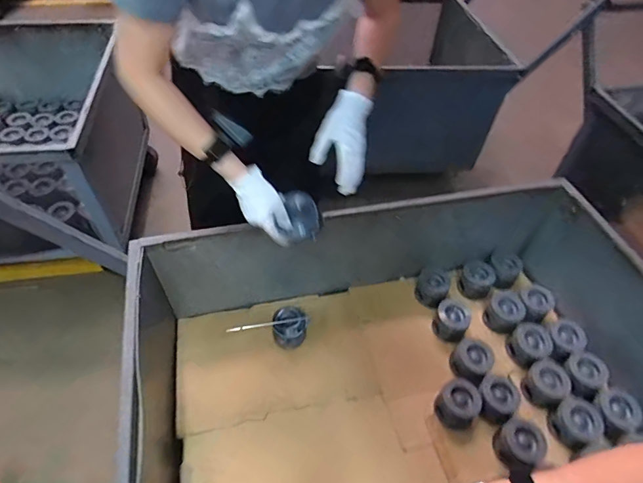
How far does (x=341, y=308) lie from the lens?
1.168m

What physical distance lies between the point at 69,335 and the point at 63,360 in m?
0.097

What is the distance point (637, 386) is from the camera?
1.015m

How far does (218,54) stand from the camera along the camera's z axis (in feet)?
2.369

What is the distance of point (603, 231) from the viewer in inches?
38.87

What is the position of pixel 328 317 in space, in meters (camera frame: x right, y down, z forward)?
(0.020, 0.217, 1.162)

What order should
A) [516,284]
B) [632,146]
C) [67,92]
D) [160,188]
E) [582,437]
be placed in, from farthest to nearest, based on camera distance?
[160,188] → [67,92] → [632,146] → [516,284] → [582,437]

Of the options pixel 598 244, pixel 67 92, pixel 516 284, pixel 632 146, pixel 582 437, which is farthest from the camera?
pixel 67 92

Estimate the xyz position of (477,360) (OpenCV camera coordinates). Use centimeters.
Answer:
(37.3, 28.5, 97.4)

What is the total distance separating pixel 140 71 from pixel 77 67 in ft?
4.074

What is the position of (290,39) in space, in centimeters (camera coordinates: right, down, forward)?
(-5.3, -35.1, 70.6)

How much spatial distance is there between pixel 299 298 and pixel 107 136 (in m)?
1.016

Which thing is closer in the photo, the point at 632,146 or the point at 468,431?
the point at 468,431

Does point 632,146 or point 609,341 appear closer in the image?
point 609,341

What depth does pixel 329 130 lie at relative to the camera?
0.791 metres

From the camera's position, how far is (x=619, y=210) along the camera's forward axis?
5.366 feet

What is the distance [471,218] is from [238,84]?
716 millimetres

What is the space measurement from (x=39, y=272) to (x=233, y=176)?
1.249 meters

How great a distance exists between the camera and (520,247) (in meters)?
1.139

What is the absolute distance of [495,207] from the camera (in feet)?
3.591

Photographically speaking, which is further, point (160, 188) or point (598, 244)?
point (160, 188)

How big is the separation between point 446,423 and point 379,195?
48.23 inches

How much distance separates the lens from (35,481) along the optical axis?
1.120m
